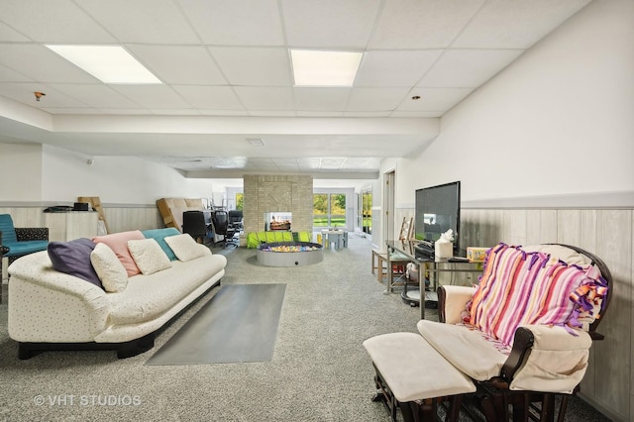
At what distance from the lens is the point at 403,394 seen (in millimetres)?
1203

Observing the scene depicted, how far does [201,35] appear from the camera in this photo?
2.04 meters

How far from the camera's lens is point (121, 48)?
225 cm

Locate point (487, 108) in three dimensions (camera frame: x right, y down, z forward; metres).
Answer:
(1.72, -1.03, 2.72)

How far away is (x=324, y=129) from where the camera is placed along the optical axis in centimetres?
383

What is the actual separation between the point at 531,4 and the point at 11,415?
4.00 meters

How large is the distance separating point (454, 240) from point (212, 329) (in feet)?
8.32

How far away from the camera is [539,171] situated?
2088mm

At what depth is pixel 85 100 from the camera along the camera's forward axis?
3252 millimetres

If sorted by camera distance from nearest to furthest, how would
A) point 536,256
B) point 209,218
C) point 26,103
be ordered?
1. point 536,256
2. point 26,103
3. point 209,218

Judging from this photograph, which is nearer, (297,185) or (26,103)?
(26,103)

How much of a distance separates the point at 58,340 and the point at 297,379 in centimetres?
188

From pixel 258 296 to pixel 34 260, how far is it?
222 cm

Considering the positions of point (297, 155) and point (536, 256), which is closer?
point (536, 256)

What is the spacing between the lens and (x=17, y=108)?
131 inches

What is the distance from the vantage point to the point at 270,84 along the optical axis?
2830 millimetres

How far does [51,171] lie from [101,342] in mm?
4134

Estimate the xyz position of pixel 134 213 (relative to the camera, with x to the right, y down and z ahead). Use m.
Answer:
(-4.67, 0.06, 6.88)

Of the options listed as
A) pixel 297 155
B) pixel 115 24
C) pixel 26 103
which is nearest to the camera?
pixel 115 24

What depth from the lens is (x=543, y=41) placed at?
6.70ft

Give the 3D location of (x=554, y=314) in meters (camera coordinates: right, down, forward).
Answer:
(1.18, 0.52, 1.34)

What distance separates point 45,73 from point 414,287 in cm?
495

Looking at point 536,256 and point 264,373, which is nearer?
point 536,256
